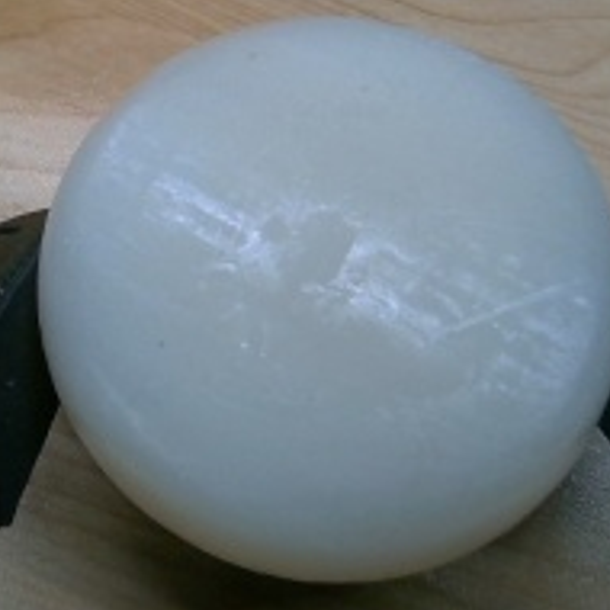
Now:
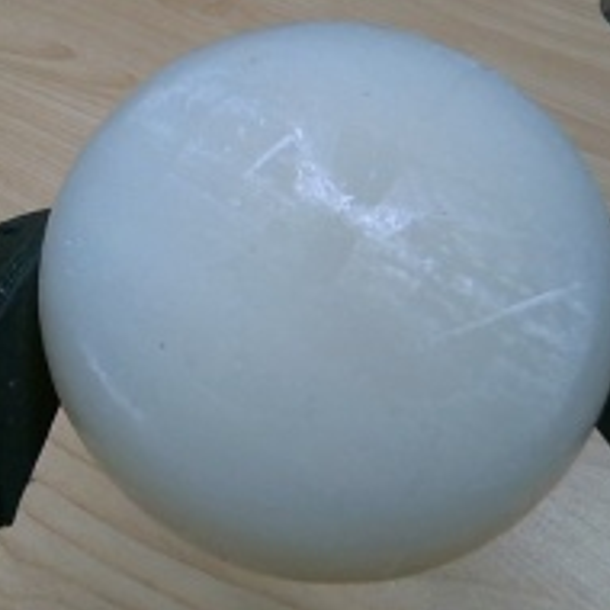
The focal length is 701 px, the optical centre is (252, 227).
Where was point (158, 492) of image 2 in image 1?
moved
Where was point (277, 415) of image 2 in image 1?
moved
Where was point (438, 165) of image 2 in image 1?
moved
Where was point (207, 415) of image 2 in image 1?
moved
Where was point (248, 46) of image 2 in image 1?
moved
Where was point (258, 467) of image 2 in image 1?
moved
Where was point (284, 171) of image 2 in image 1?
moved
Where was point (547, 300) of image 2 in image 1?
moved
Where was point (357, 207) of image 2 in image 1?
moved
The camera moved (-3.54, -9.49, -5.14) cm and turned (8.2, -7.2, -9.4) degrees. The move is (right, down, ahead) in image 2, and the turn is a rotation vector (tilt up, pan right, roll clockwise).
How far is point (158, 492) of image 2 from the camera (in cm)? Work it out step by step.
Same point in image 1: it moved, so can't triangulate
Estimated depth ≈ 7.1 cm
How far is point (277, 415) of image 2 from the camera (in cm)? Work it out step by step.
Same point in image 1: it moved, so can't triangulate
Estimated depth ≈ 6.8 cm
